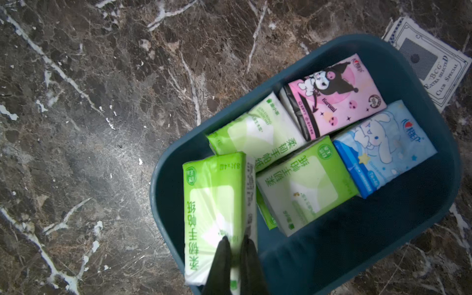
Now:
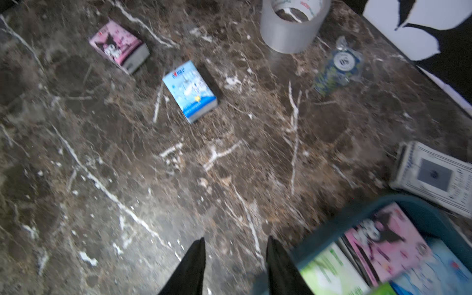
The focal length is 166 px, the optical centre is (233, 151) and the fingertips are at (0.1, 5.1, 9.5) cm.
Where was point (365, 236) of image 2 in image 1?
[312, 86]
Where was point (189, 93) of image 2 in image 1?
out of view
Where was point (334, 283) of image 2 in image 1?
[266, 132]
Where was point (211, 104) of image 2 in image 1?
out of view
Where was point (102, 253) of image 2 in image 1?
[23, 108]
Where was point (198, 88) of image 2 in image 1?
out of view
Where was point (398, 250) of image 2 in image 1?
[347, 100]
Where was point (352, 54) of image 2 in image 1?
out of view
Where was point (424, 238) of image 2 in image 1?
[381, 92]
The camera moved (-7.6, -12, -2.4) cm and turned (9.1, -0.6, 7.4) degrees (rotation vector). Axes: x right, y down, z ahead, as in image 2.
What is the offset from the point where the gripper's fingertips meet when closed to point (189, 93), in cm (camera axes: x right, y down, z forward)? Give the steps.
Same point in image 1: out of view, so can't triangulate
Depth ≈ 24.7 cm
Right of the camera ≈ -6.6 cm
Down from the camera ≈ -8.0 cm
From the fingertips = (right, down, depth) − fingertips = (-6.6, -8.0, 24.7) − (0.1, 5.1, 9.5) = (-6.7, -13.1, 15.2) cm
Between the fingers? no
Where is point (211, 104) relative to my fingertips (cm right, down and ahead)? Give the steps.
Same point in image 1: out of view, so can't triangulate
Depth ≈ 25.4 cm
Right of the camera ≈ -3.5 cm
Down from the camera ≈ -6.8 cm
From the fingertips = (right, down, depth) − fingertips = (-3.5, -6.8, 25.4) − (0.1, 5.1, 9.5) = (-3.6, -11.9, 15.9) cm
Between the fingers? no
